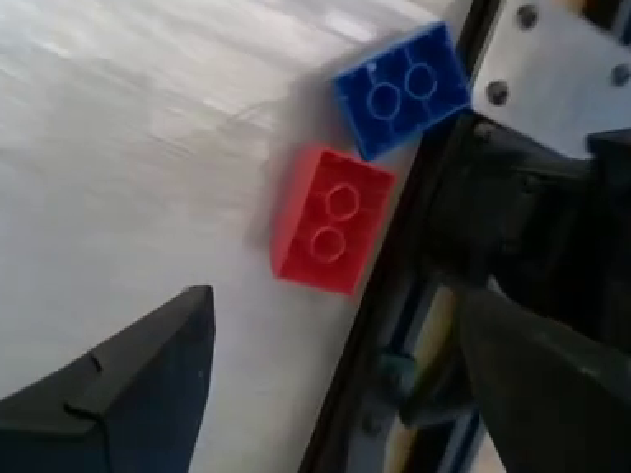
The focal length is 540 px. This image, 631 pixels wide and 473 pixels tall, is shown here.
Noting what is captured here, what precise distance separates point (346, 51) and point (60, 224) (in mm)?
122

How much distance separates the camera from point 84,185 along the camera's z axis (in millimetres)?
181

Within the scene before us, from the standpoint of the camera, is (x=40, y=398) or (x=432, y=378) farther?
(x=432, y=378)

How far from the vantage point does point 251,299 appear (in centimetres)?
21.3

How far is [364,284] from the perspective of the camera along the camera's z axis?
0.230 metres

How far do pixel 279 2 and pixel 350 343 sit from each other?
0.139 m

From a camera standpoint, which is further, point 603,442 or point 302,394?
point 302,394

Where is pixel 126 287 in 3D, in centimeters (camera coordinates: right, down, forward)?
(-6.9, 1.8, 19.4)

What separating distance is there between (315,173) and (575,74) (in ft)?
0.384

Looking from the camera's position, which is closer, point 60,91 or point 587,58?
point 60,91

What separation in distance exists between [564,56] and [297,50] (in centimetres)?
10.7

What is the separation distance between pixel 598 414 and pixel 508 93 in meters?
0.161

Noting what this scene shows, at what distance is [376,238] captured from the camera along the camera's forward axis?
22.4 cm

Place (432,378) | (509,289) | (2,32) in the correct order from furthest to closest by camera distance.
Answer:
(432,378) → (509,289) → (2,32)

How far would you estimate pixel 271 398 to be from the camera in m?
0.227

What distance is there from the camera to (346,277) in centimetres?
20.5

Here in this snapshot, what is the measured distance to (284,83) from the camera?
198mm

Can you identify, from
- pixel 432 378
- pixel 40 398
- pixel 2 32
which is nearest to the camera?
pixel 40 398

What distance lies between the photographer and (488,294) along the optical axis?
0.351 feet

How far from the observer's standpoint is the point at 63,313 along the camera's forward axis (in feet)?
0.616

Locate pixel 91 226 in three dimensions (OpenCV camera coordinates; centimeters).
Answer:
(-7.8, -0.3, 18.4)

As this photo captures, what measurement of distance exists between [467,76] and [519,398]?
149mm

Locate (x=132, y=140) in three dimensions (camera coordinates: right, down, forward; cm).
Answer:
(-6.4, -3.3, 18.3)
